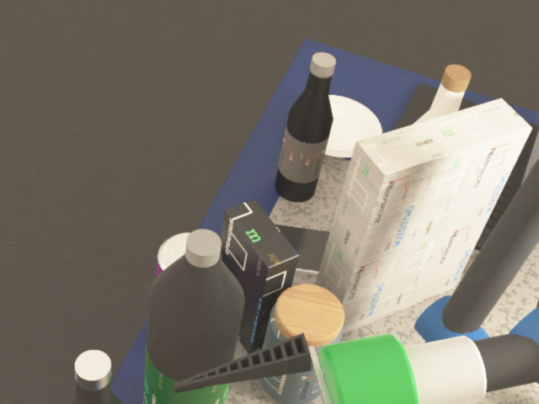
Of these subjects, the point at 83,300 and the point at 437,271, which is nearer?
the point at 437,271

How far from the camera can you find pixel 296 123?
110.1cm

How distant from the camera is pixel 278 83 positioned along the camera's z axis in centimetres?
248.1

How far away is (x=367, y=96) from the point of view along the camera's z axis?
138.6cm

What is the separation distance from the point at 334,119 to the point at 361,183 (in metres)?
0.47

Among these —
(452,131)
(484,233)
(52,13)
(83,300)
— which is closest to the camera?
(452,131)

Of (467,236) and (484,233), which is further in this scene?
(484,233)

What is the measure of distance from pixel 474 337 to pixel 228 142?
4.793ft

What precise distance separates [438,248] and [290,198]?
0.26 m

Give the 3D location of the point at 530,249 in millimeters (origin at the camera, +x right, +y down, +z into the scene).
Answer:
(254, 46, 816)

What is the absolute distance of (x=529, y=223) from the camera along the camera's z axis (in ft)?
2.60

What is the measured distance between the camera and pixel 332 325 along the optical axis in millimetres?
893

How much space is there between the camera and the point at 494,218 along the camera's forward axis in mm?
1212

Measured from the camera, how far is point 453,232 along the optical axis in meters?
1.01

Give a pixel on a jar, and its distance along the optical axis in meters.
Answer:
[317,327], 0.888 meters

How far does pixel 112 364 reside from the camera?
69.45 inches

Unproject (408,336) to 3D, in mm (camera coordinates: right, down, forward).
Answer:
(175, 170, 1064)

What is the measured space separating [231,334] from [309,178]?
0.44 meters

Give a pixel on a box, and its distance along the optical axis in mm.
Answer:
(417, 209), 918 mm
